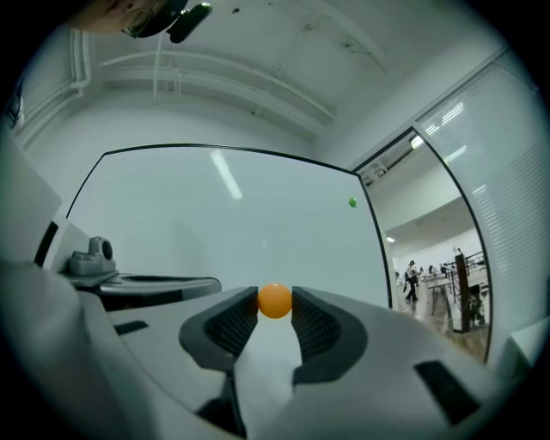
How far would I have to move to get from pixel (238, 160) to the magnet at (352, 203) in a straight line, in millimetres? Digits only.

392

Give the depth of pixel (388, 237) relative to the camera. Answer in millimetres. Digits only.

2231

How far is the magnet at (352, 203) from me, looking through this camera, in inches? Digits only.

15.5

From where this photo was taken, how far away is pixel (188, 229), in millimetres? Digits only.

251

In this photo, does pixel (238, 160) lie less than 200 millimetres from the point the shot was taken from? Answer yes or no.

no

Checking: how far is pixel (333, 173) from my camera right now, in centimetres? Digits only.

44.4

